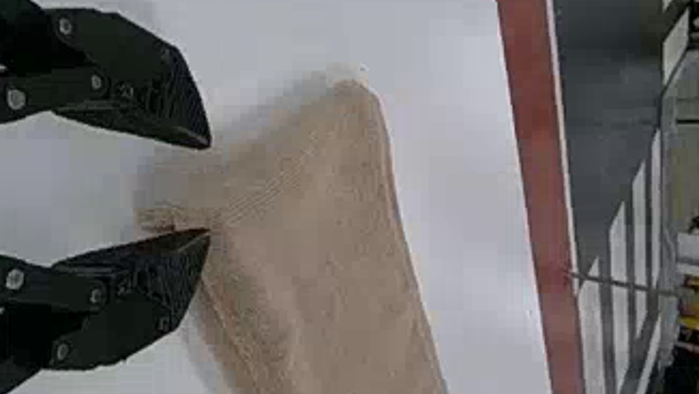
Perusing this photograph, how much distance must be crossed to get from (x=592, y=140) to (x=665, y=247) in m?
4.113

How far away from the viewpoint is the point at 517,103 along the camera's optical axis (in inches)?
97.22

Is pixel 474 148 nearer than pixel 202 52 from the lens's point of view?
No

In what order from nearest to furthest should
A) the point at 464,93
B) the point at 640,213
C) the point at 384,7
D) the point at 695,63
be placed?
the point at 384,7 < the point at 464,93 < the point at 640,213 < the point at 695,63

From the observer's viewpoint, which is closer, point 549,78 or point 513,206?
point 513,206

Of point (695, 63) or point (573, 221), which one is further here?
point (695, 63)

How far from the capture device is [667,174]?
6150 millimetres

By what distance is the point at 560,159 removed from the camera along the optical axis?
3.064 metres

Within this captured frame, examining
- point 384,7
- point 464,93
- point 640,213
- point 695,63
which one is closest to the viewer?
point 384,7

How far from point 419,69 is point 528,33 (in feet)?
7.889

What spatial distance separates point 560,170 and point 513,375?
275.8cm

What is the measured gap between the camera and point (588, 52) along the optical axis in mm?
3345

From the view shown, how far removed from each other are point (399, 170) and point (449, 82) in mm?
112

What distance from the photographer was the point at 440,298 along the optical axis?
1.574ft

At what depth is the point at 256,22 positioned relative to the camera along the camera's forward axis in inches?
11.32

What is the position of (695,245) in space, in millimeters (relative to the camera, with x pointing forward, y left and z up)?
(6575, -5098, -713)

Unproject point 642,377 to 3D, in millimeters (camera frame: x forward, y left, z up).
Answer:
(6045, -3922, -2431)

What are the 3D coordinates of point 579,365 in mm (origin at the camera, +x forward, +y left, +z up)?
(3847, -1951, -1425)

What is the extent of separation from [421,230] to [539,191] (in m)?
2.618

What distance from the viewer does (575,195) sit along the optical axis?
11.058 ft

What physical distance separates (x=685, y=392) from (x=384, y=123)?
30.350 ft

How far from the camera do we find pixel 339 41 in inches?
13.42

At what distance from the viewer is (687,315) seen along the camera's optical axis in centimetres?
737.5
